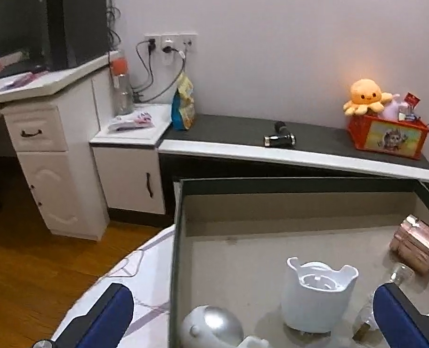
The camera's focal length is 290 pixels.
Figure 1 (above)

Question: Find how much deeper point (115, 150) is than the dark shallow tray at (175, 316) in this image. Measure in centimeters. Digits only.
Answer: 93

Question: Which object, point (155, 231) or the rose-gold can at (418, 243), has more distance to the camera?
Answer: point (155, 231)

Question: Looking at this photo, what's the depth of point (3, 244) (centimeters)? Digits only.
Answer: 119

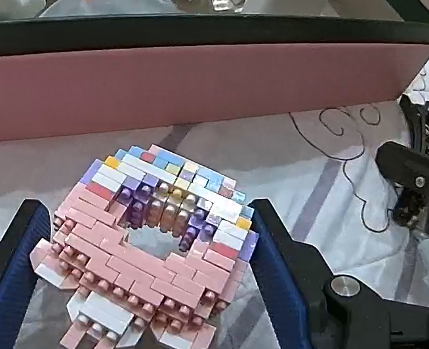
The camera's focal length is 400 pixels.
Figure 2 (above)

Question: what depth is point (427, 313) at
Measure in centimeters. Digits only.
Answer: 8

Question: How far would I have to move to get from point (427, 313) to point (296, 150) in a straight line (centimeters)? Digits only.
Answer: 11

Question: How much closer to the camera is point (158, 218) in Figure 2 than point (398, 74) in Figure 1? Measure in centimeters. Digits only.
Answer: 98

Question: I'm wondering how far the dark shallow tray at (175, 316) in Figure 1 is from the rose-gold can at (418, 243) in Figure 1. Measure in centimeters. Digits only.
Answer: 23

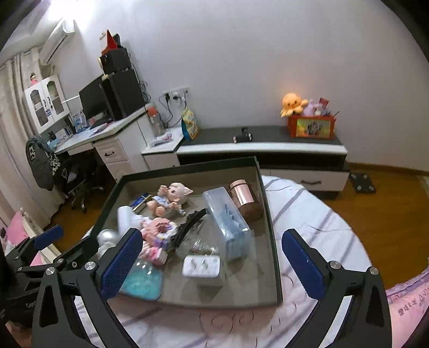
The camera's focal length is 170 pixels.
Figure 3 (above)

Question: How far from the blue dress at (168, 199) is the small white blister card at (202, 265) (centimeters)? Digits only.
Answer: 15

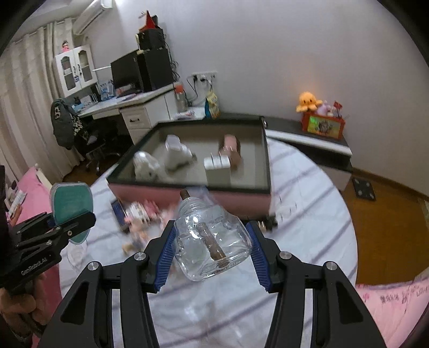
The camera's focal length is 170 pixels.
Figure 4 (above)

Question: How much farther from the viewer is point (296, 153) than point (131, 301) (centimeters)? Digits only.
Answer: 29

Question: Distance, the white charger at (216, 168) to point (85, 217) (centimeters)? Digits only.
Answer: 19

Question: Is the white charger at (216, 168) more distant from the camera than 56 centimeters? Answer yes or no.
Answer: No

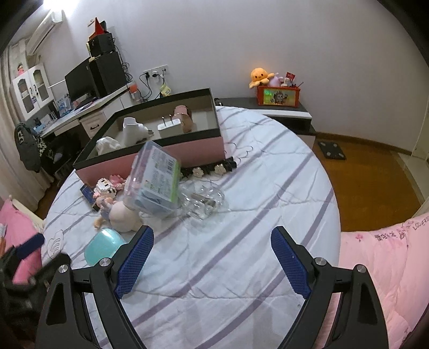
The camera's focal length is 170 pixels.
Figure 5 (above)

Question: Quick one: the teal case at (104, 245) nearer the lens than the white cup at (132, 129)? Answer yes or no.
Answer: Yes

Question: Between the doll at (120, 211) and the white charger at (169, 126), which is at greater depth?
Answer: white charger

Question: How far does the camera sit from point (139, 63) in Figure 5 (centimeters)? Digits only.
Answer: 110

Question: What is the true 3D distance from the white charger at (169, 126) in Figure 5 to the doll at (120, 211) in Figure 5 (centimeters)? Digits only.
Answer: 15

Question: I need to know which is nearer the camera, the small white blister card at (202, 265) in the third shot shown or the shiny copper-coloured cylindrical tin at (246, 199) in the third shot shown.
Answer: small white blister card

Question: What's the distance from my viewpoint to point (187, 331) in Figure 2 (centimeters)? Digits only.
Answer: 9

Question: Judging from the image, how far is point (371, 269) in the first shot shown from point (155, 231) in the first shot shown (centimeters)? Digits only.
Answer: 115

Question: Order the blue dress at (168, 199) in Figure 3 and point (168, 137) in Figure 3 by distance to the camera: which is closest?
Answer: blue dress at (168, 199) in Figure 3

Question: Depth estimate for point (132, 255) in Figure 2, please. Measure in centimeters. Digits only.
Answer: 9

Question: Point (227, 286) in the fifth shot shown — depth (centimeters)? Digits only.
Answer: 13

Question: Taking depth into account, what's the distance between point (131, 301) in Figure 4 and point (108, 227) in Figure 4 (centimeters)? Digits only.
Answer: 26

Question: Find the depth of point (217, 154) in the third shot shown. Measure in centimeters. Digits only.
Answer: 107

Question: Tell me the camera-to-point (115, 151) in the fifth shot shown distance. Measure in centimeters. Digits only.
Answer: 22

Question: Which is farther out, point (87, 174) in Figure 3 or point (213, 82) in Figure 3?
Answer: point (87, 174) in Figure 3

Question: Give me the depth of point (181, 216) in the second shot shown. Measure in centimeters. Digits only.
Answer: 10

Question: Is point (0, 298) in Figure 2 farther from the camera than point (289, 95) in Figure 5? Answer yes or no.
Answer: No

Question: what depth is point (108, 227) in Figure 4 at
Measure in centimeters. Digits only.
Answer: 25

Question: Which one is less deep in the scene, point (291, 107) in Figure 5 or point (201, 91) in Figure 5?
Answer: point (201, 91) in Figure 5

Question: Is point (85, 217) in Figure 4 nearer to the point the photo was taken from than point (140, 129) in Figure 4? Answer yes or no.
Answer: Yes

